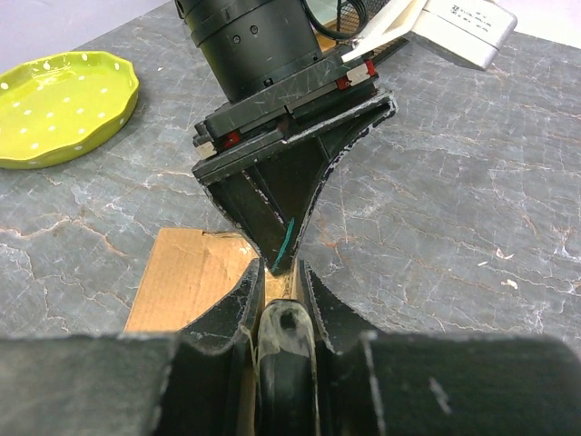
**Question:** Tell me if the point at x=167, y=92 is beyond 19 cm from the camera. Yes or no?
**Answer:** Yes.

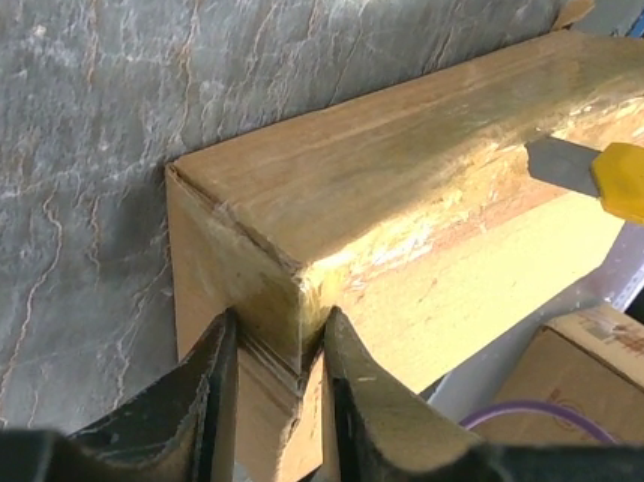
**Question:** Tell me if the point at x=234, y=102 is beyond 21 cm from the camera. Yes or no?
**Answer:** No.

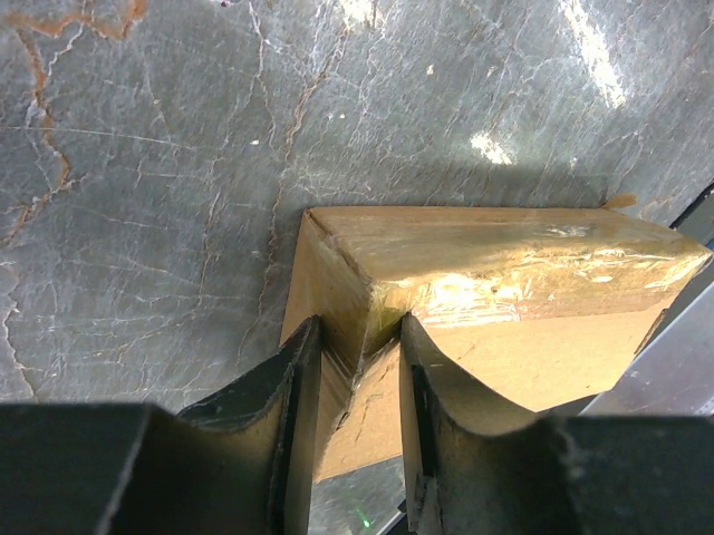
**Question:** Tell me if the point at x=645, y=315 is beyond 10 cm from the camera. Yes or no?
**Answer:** Yes.

